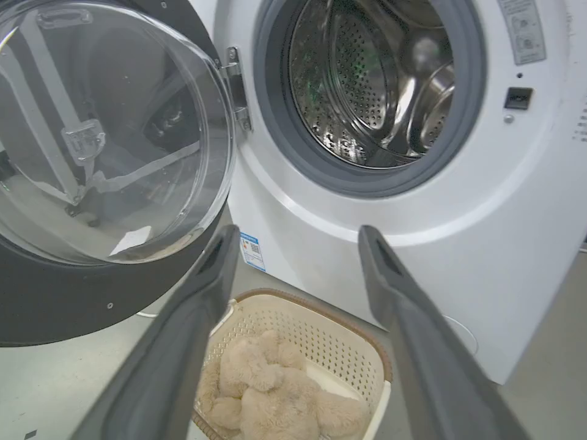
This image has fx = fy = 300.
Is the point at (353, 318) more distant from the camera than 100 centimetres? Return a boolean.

False

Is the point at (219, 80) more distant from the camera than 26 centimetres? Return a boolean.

True

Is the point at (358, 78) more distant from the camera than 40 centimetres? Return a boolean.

True

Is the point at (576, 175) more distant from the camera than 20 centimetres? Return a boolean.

True

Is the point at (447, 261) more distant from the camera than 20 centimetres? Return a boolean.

True

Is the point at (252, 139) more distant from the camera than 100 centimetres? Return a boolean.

False

